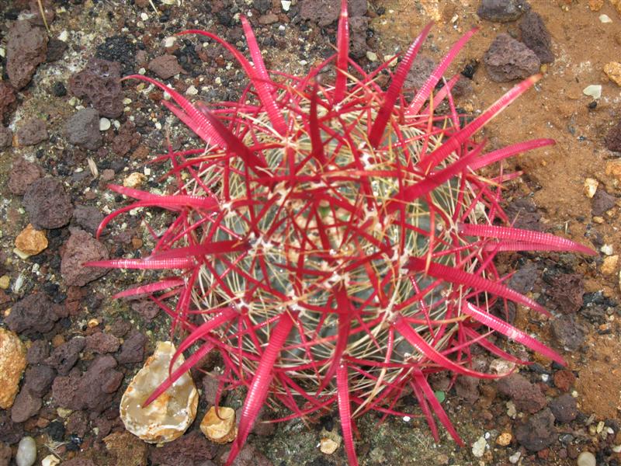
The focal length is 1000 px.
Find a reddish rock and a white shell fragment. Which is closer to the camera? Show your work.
Reddish rock: at (24, 52), depth ~ 51.7 cm
White shell fragment: at (165, 405), depth ~ 46.8 cm
Comparison: 46.8 < 51.7
Closer: white shell fragment
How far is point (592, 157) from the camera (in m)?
0.505
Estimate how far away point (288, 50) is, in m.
0.532
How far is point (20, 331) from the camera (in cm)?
48.5
